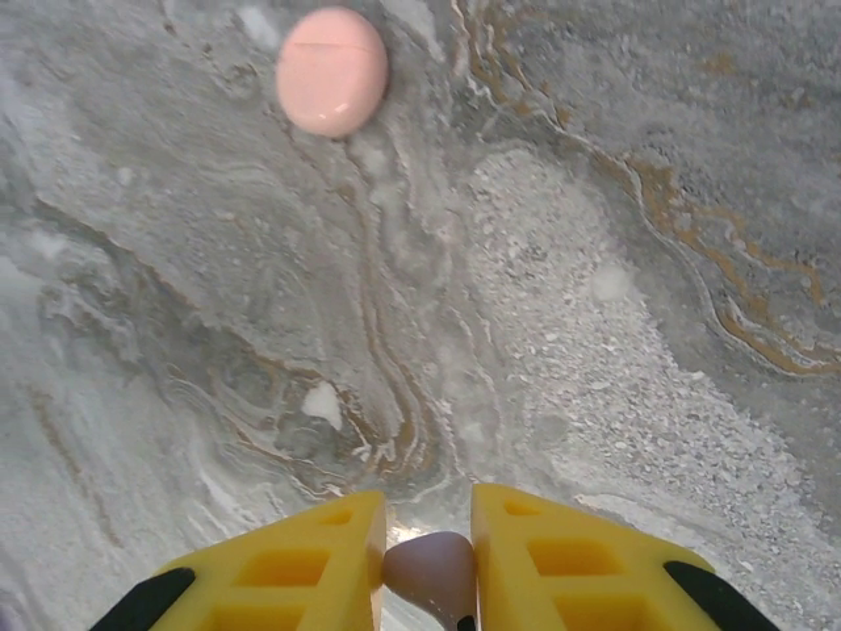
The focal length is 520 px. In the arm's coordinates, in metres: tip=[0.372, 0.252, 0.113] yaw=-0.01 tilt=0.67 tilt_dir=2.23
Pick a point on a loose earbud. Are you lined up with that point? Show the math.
Loose earbud: pixel (432, 572)
Spot straight below the gripper: (548, 432)
Gap right in the picture ≈ 0.002 m
Gap up in the picture ≈ -0.009 m
Picture right, in the arm's axes = (cos(yaw), sin(yaw)) = (cos(-0.01), sin(-0.01)) = (1.000, -0.010)
Picture up, in the arm's axes = (-sin(yaw), cos(yaw)) = (0.010, 1.000)
Move = gap right × picture right + gap up × picture up = 0.002 × (1.000, -0.010) + (-0.009) × (0.010, 1.000) = (0.002, -0.009) m
Goal = tip + move = (0.372, 0.252) + (0.002, -0.009) = (0.374, 0.243) m
Length of the move = √(0.002² + (-0.009)²) = 0.009 m
Lined up (within 0.02 m)? 0.009 < 0.02, so yes
